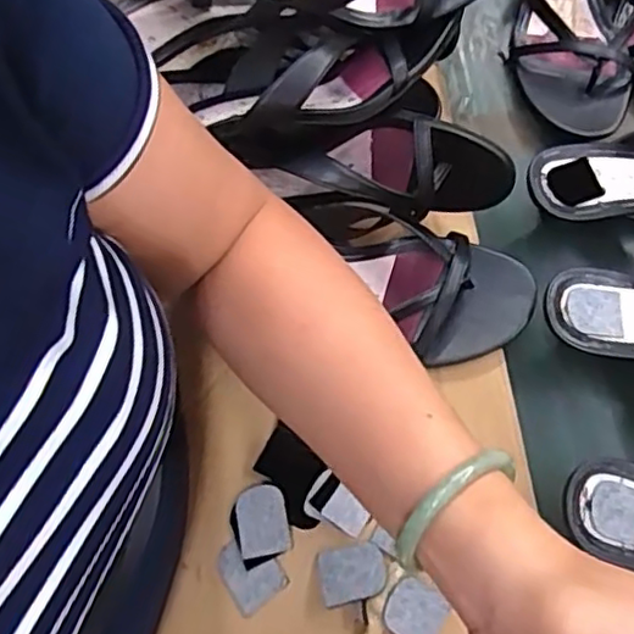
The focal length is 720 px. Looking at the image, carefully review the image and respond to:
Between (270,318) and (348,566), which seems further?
(348,566)

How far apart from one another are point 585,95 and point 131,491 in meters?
0.44

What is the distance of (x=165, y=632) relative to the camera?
1.500ft

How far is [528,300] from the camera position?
0.46m

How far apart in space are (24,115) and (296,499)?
309mm

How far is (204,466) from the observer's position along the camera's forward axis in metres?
0.48

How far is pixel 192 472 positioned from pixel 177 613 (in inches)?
3.05

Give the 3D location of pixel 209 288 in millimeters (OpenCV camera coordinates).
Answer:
(-54, -16, 366)

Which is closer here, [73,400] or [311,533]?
[73,400]

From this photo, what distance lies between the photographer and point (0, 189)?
214 millimetres

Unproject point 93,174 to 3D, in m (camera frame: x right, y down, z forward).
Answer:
(-0.077, -0.049, 0.246)

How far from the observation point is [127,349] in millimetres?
265

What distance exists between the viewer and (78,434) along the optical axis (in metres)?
0.25

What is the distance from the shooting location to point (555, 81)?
542mm

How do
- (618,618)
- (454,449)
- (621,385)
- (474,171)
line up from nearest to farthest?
(618,618), (454,449), (474,171), (621,385)

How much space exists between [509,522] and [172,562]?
0.871 ft

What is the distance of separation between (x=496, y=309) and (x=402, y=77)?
0.531ft

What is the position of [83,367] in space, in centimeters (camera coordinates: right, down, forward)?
(-7.7, 1.5, 24.9)

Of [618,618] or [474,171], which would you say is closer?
[618,618]

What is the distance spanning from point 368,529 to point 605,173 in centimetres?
28.3

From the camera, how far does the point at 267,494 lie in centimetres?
46.5

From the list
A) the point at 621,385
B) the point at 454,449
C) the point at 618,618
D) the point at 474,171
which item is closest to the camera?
the point at 618,618

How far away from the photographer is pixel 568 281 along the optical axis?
0.46 m
